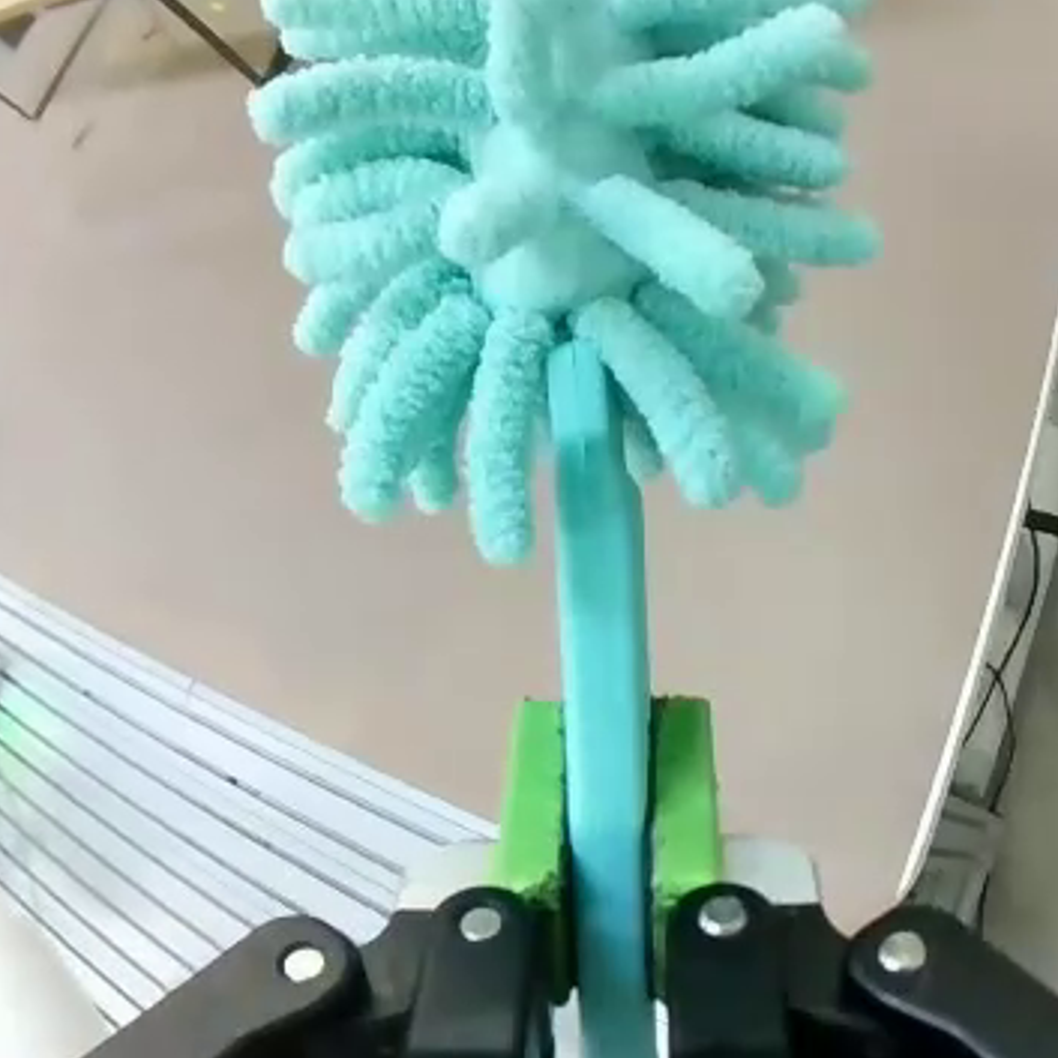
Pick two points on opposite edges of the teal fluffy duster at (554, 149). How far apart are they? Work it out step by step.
Physical size ≈ 6.1 cm
Endpoints: (283, 152), (841, 147)
Size in the image = √((841 − 283)² + (152 − 147)²) = 558 px
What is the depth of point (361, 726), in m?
0.549
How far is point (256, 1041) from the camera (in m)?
0.082
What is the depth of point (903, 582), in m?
0.444
